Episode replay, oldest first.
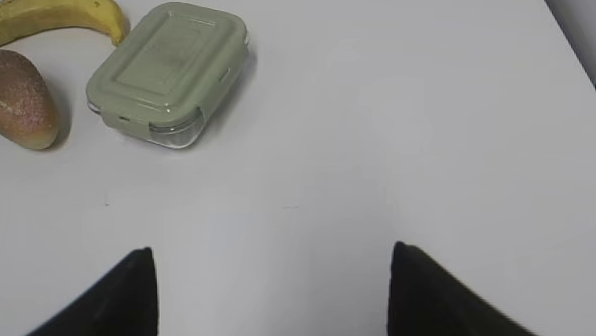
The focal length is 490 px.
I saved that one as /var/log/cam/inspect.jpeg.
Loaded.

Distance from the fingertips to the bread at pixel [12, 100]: 14.5 inches.
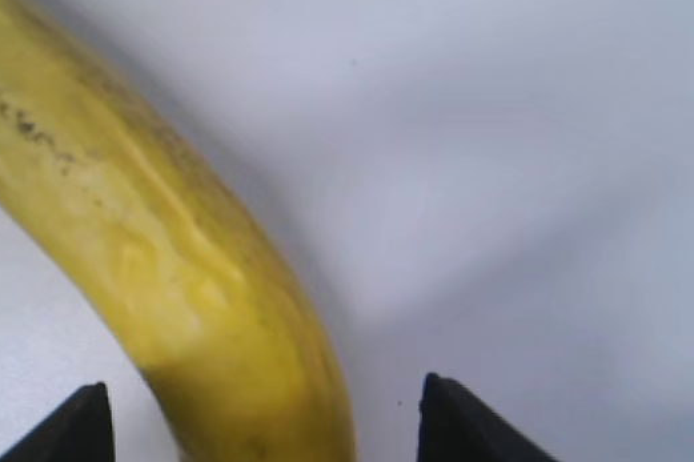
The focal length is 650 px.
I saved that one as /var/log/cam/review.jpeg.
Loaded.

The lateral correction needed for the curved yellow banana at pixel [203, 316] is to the left.
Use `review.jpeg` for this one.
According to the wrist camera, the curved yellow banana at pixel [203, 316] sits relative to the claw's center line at 1.0 inches up.
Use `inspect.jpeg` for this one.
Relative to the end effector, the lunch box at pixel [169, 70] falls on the left.
